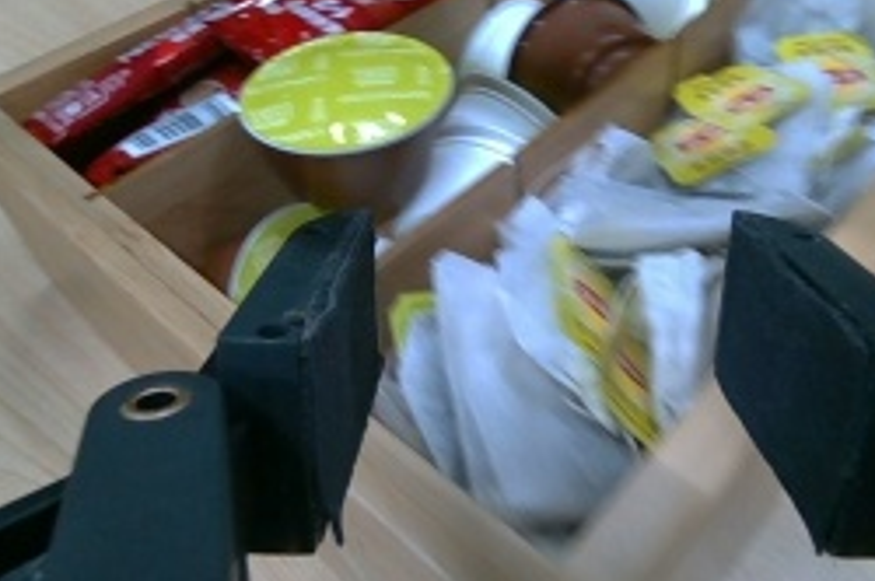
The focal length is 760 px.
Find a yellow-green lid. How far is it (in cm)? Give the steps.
Location: (351, 89)
Endpoints: (243, 92), (449, 92)
Size in the image = 449 - 243 = 206 px
Physical size ~ 5.2 cm
Distance from the camera = focal length * physical size / size in the image = 760 * 5.2 / 206 = 19.2 cm
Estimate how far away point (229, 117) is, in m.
0.20
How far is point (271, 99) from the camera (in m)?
0.19
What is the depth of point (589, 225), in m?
0.16
